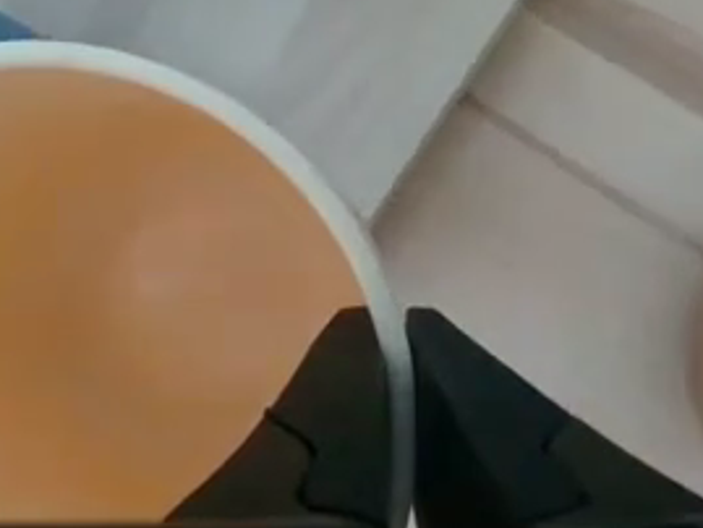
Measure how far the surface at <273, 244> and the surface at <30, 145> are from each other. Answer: 4.5 centimetres.
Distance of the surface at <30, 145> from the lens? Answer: 12.1 centimetres.
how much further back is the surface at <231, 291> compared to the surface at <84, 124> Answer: 3.1 centimetres.
